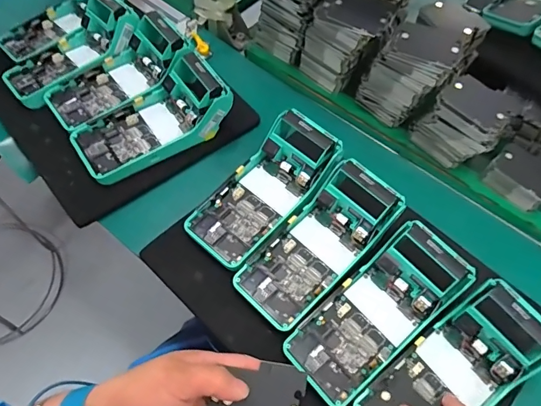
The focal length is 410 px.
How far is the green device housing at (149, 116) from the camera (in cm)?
46.0
